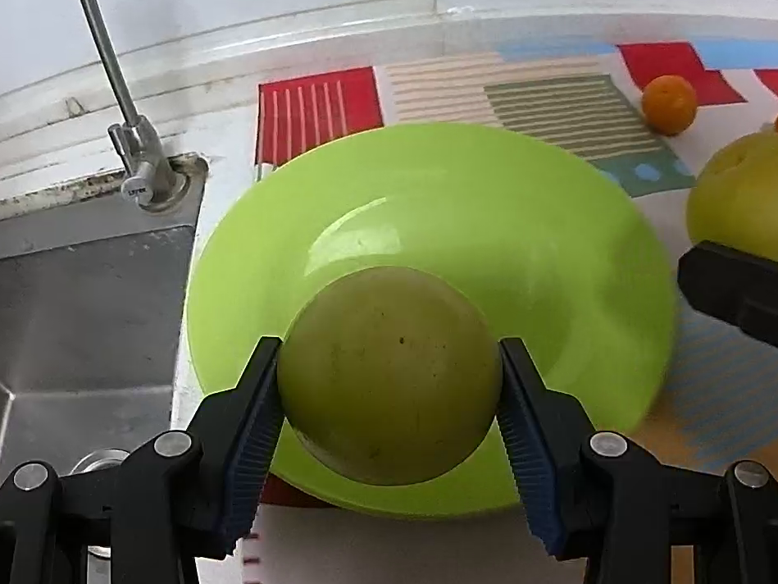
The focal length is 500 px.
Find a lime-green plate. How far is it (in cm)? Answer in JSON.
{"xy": [478, 221], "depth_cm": 25.7}
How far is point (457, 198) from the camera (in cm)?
26.9
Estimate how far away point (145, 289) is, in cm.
33.4
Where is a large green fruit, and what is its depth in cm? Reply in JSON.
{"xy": [392, 373], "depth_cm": 8.5}
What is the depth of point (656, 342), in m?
0.182
